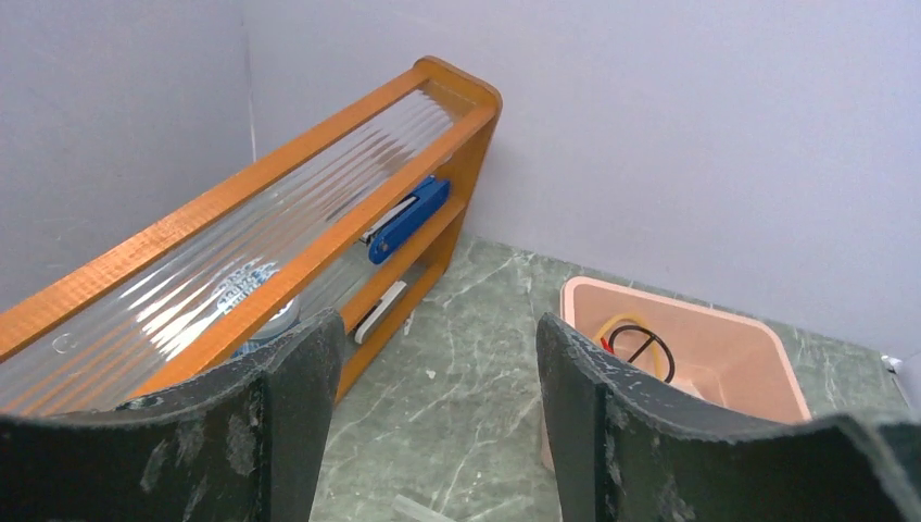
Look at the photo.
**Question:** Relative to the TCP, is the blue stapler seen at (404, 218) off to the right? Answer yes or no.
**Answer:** no

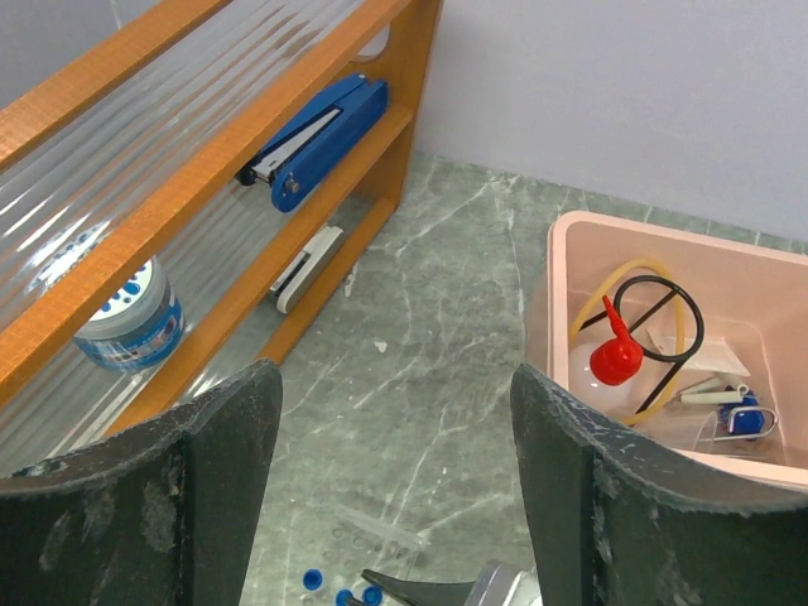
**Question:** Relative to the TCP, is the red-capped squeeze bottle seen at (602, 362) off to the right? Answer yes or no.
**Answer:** yes

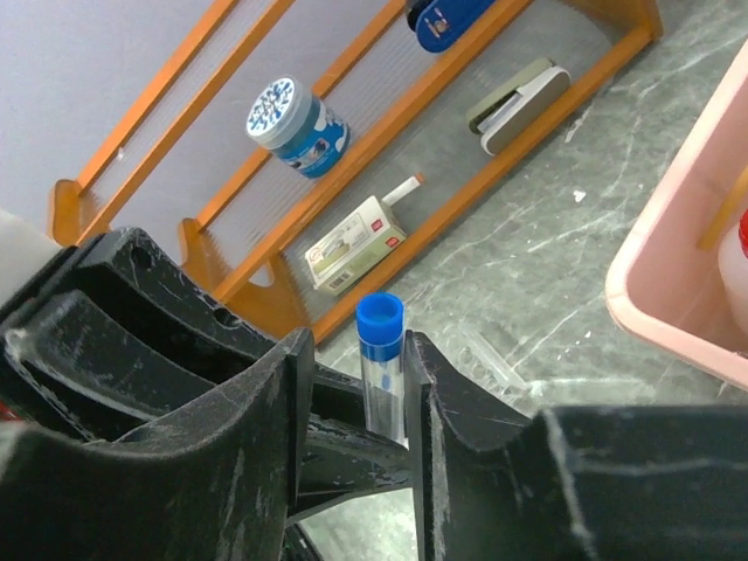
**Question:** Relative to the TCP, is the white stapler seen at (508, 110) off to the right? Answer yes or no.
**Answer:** yes

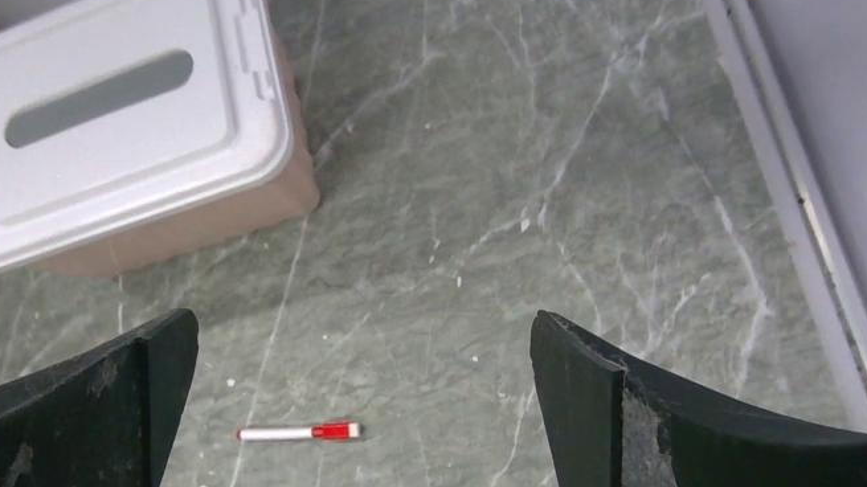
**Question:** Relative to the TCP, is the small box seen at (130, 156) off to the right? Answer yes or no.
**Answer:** no

